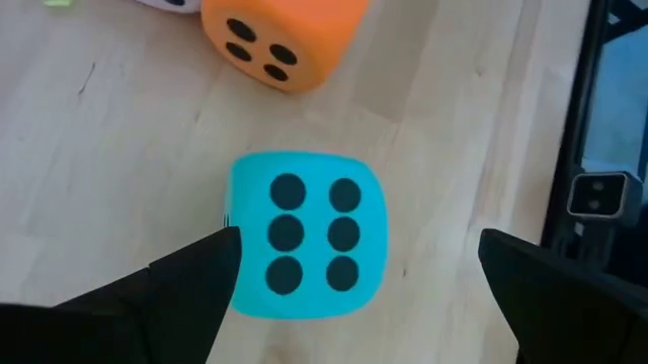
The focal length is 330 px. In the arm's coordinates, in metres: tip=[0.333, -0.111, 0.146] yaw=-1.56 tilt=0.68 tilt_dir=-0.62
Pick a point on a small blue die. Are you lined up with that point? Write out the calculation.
Small blue die: pixel (307, 211)
Going straight down, the gripper lands at: (292, 244)
Gap right in the picture ≈ 0.007 m
Gap up in the picture ≈ 0.017 m
Picture right, in the arm's axes = (cos(yaw), sin(yaw)) = (cos(-1.56), sin(-1.56)) = (0.011, -1.000)
Picture up, in the arm's axes = (-sin(yaw), cos(yaw)) = (1.000, 0.011)
Move = gap right × picture right + gap up × picture up = 0.007 × (0.011, -1.000) + 0.017 × (1.000, 0.011) = (0.017, -0.007) m
Target = tip + move = (0.333, -0.111) + (0.017, -0.007) = (0.350, -0.118) m
Length of the move = √(0.017² + (-0.007)²) = 0.018 m
Lined up (within 0.02 m)? 0.018 < 0.02, so yes
